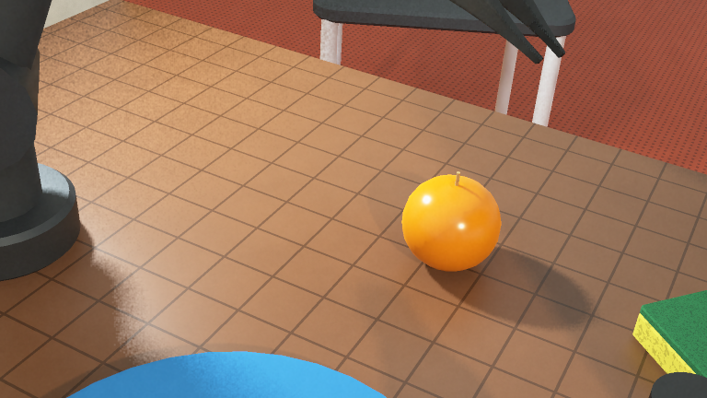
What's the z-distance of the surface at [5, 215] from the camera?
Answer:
58.3 centimeters
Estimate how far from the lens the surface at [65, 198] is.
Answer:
61.0 centimeters
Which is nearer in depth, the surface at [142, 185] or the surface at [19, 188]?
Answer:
the surface at [19, 188]
